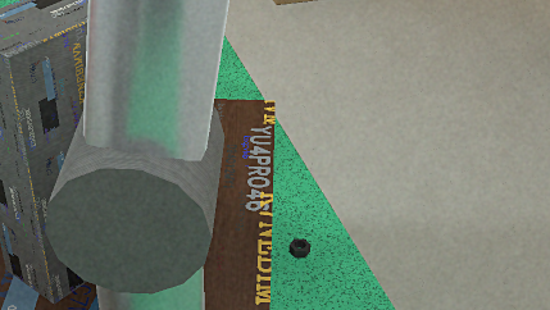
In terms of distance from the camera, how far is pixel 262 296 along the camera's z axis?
2.225 feet

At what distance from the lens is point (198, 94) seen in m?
0.426

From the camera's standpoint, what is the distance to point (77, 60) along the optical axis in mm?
583

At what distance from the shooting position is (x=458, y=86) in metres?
2.675
